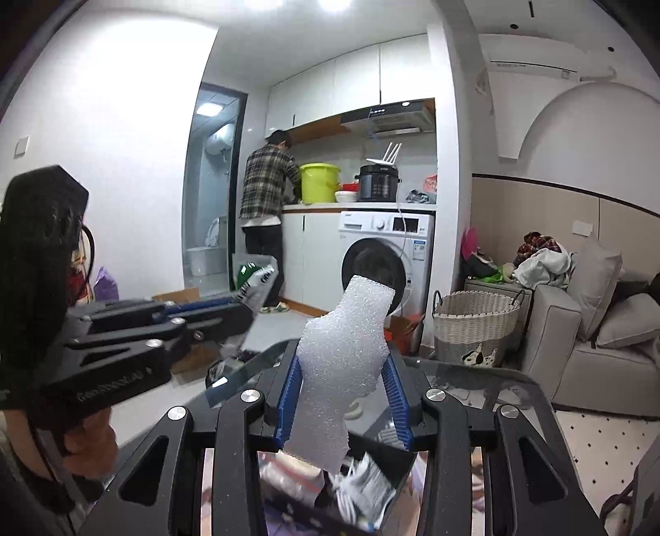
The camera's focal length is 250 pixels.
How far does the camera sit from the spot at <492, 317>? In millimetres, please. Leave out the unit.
965
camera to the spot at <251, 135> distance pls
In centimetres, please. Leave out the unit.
210.3
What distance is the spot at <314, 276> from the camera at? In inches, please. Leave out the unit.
75.6
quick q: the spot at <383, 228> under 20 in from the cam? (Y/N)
N
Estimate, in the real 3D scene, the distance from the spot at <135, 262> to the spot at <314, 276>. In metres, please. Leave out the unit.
1.285
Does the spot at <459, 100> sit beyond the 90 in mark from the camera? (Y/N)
N
